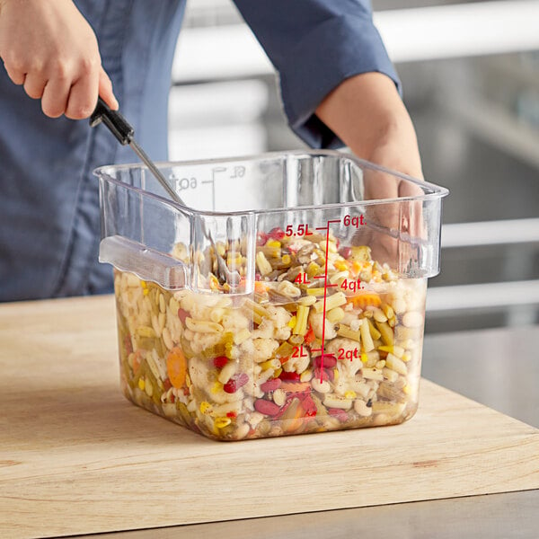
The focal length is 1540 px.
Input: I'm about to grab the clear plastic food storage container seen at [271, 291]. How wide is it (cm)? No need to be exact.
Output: Approximately 23 cm.
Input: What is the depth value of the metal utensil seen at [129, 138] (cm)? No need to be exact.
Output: Approximately 123 cm.
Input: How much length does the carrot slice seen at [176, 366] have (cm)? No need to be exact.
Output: Approximately 3 cm.
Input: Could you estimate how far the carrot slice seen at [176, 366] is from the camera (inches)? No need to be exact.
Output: Approximately 45 in.
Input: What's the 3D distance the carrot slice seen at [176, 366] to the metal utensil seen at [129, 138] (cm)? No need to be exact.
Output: Approximately 20 cm.
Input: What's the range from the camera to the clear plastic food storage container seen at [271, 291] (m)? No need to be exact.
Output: Approximately 1.12 m.
